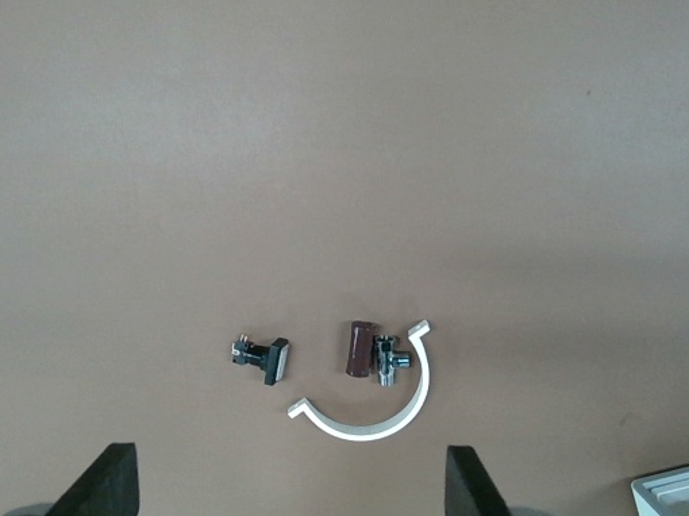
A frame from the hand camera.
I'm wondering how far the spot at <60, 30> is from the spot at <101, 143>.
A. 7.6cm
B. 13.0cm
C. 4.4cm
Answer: B. 13.0cm
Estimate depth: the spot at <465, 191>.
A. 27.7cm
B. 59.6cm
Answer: B. 59.6cm
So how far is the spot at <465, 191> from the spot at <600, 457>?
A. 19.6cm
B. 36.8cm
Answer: B. 36.8cm
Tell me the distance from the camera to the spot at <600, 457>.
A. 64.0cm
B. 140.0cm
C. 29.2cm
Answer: A. 64.0cm
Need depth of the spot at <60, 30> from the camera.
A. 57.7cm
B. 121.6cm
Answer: A. 57.7cm
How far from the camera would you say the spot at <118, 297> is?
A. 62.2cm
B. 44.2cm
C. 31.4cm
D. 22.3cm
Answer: A. 62.2cm
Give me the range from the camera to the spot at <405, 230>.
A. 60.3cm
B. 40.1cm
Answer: A. 60.3cm
